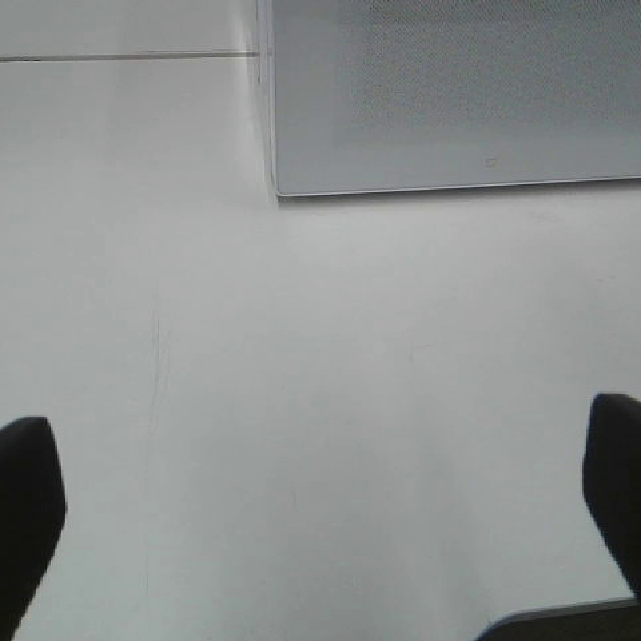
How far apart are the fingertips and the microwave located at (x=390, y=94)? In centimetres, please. 39.4 cm
